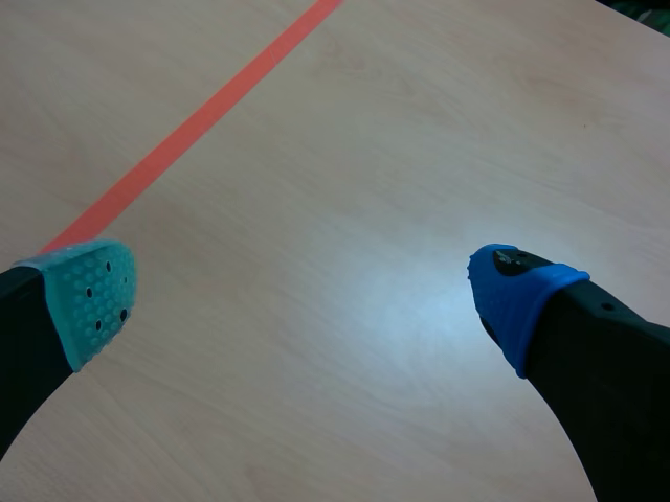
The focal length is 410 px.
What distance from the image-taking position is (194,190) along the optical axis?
1.032 feet

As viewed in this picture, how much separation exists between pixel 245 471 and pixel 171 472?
0.143 feet

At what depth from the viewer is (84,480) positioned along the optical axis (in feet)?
0.76

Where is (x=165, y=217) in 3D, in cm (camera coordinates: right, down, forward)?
(-13.0, -2.4, 30.2)

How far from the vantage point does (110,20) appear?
368mm

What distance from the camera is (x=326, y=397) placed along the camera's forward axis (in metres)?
0.27

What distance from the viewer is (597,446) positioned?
0.238 ft

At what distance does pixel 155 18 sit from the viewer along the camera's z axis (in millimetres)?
377

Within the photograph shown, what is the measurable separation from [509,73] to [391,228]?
232mm

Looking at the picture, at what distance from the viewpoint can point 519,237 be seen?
1.123 ft

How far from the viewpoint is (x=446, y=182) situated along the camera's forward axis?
0.35 metres

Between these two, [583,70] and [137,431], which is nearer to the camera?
[137,431]

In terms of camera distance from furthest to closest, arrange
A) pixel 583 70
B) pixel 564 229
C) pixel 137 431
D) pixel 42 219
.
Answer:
pixel 583 70 → pixel 564 229 → pixel 42 219 → pixel 137 431

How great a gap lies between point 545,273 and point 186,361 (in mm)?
241

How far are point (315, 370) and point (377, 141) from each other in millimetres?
201

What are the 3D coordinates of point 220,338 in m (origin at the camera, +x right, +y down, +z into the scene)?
(-0.081, 0.060, 0.275)

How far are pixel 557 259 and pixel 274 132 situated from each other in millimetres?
260

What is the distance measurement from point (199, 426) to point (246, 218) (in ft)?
0.48

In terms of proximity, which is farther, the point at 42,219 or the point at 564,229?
the point at 564,229

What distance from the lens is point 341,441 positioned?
261mm

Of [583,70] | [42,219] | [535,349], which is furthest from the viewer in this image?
[583,70]

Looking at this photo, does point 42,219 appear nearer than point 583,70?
Yes

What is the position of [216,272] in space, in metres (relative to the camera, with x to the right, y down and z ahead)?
(-0.089, 0.017, 0.292)
